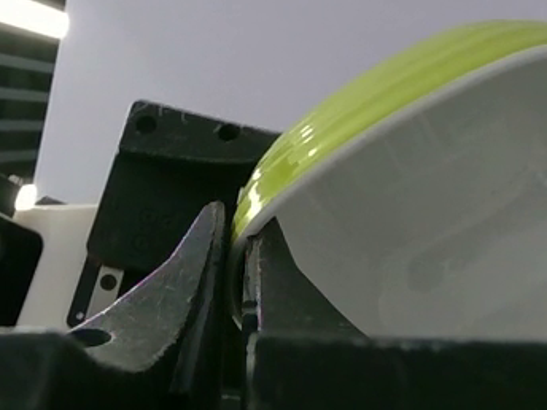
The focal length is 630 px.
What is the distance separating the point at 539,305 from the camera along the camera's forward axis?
176 millimetres

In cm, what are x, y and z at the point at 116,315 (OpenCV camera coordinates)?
(-2.1, 1.5, 8.6)

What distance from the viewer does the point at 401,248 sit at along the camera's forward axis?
0.600 feet

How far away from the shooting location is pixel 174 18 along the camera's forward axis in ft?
2.983

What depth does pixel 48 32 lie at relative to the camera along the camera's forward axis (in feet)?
8.839

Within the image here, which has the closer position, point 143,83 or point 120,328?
point 120,328

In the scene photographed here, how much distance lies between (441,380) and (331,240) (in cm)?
13.9

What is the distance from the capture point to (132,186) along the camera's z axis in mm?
233

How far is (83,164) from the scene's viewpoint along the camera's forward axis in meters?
0.961

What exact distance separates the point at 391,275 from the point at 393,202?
23 mm

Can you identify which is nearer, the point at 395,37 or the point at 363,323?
the point at 363,323

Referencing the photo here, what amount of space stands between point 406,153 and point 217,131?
8.2 centimetres

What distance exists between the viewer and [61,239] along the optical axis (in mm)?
238

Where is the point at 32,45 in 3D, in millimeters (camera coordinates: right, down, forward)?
(-1149, -759, 2896)

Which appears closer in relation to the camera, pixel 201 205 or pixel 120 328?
pixel 120 328

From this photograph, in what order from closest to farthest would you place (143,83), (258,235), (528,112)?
(258,235) < (528,112) < (143,83)

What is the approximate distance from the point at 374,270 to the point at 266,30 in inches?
29.88

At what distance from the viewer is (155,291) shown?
9.5cm

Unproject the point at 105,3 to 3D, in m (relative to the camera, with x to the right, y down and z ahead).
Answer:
(-0.256, -0.306, 0.923)

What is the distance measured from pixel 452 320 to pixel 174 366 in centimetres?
13.9

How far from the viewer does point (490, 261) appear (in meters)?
0.180

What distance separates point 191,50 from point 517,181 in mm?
795

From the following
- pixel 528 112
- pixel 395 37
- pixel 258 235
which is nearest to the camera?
pixel 258 235
